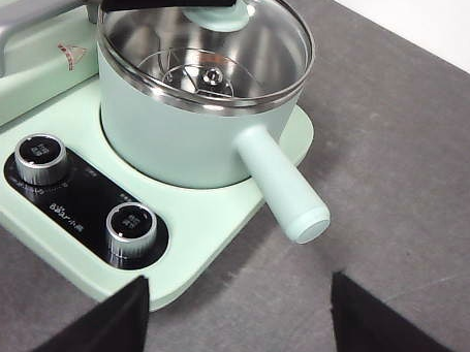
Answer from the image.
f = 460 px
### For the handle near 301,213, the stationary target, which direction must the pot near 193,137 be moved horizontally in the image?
right

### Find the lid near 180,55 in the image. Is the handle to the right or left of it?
right

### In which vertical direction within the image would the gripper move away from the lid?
down

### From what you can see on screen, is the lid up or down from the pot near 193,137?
up

